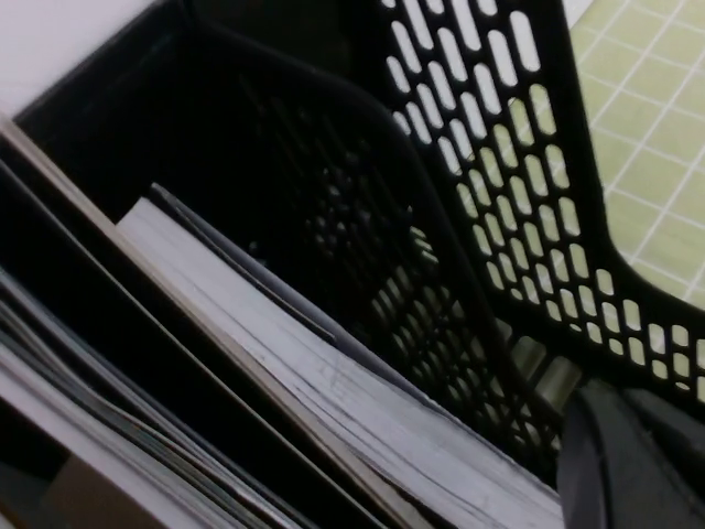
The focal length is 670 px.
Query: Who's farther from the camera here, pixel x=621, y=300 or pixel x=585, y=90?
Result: pixel x=585, y=90
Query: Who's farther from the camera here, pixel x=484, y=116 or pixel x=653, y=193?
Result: pixel x=653, y=193
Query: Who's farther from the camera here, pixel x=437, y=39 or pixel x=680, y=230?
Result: pixel x=680, y=230
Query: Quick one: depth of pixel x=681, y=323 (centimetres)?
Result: 35.3cm
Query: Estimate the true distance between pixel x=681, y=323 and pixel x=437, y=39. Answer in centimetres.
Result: 19.7cm
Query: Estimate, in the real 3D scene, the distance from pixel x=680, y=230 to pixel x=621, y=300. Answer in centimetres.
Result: 17.0cm
